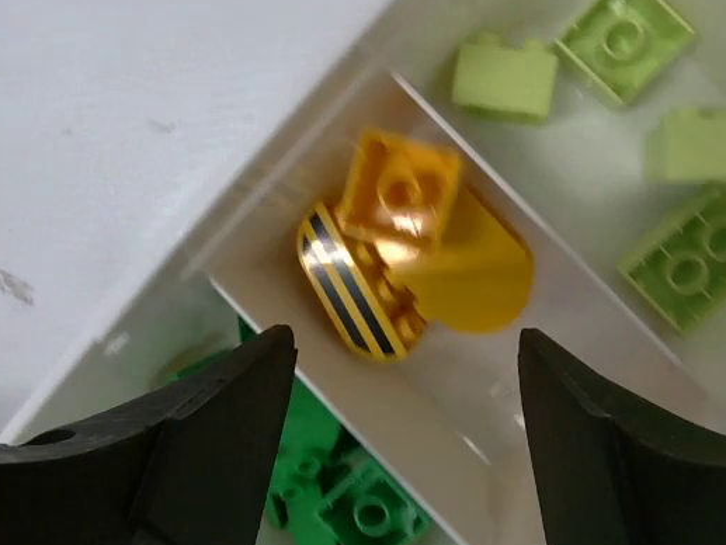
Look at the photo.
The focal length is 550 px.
Would the green brick at column 504, row 83 be too far for the gripper if its fingertips can move just 0.07 m?
A. No
B. Yes
Answer: B
quick one: does the green brick at column 504, row 83 move right or left to get to the green lego at column 714, row 245?
A. left
B. right
Answer: B
Which way does the green lego at column 714, row 245 have to go in the picture to reach the green brick at column 504, row 83? Up or down?
A. up
B. down
Answer: A
The yellow lego at column 402, row 188 is where the green lego at column 714, row 245 has to end up. Which way does it move, left or right?
A. right
B. left
Answer: B
In image coordinates, must the green brick at column 504, row 83 move up or down to reach the yellow lego at column 402, row 188?
A. up
B. down
Answer: B
